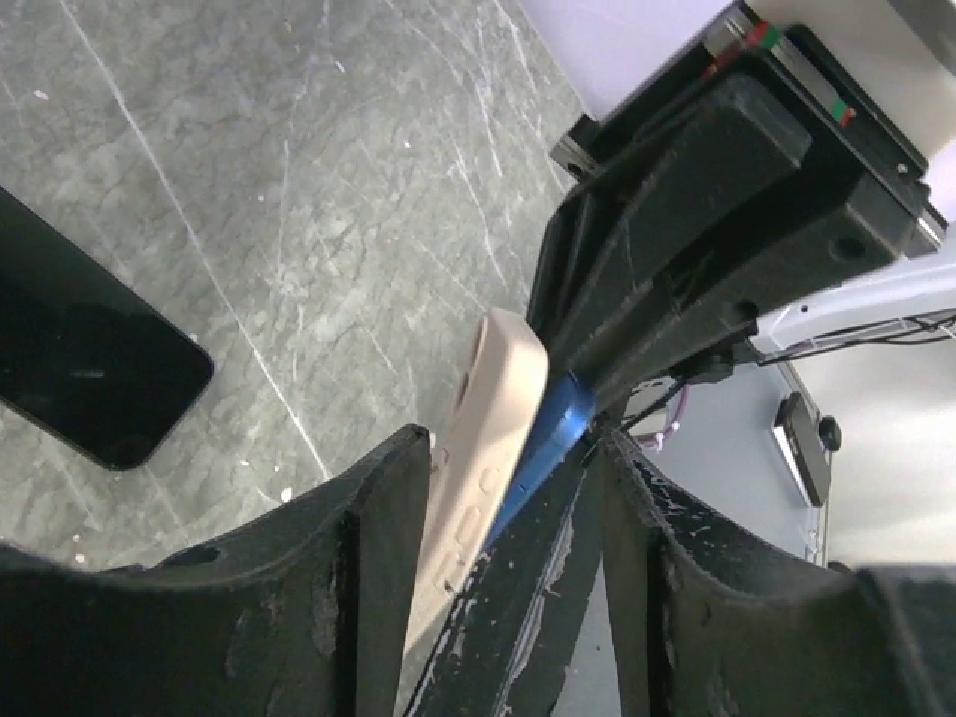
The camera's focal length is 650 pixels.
How far past the fingertips, in the pointing direction, is the phone at 27,321?
Around 103 millimetres
Report the distance the beige case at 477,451 lies ahead of the fingertips along the gripper's heading.
Around 6 millimetres
Give the lateral move that would center the gripper on the phone at 27,321.
213 millimetres left
